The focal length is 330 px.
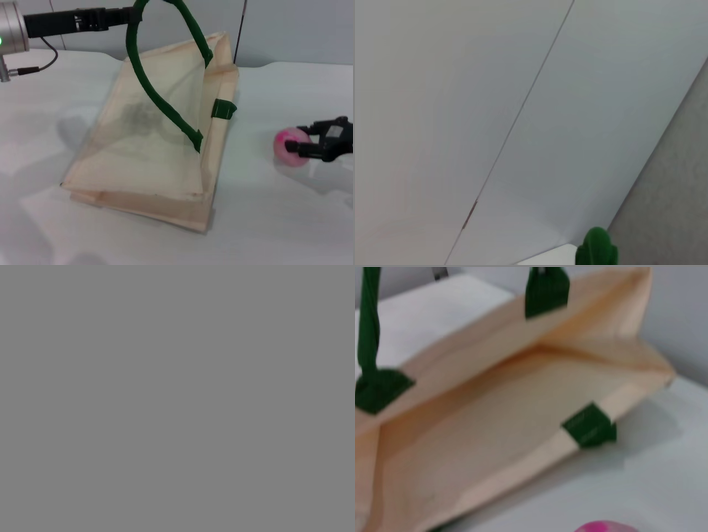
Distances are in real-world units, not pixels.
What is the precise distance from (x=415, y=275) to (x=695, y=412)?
28.45 inches

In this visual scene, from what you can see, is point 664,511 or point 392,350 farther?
point 392,350

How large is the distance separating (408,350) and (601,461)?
38.0cm

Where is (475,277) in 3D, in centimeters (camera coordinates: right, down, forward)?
(-14.1, -29.1, 80.0)

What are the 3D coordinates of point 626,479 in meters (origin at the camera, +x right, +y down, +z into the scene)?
(0.090, 0.079, 0.332)

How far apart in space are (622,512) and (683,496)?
0.058 meters

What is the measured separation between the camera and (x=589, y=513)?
30.9cm

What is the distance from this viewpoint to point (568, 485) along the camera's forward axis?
33.5 centimetres

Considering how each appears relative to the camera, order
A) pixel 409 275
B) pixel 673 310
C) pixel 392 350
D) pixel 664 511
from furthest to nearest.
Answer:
pixel 409 275 → pixel 392 350 → pixel 673 310 → pixel 664 511

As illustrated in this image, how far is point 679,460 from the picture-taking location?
0.342 meters

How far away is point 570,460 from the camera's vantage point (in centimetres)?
36.0

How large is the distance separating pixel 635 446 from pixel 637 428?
29mm

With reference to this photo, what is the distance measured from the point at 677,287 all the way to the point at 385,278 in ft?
2.160

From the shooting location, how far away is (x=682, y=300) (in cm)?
41.2

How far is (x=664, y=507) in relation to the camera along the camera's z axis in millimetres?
304

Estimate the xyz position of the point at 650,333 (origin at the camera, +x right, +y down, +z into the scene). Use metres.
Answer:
(0.162, -0.094, 0.474)

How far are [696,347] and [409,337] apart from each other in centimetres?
46.8

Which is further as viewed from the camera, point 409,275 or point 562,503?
point 409,275

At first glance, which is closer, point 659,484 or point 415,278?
point 659,484

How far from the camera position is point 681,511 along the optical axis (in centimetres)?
29.9

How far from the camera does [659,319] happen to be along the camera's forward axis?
1.481 ft

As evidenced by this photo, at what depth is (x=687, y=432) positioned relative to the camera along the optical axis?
1.213 ft

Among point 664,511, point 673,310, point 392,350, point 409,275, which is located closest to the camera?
point 664,511
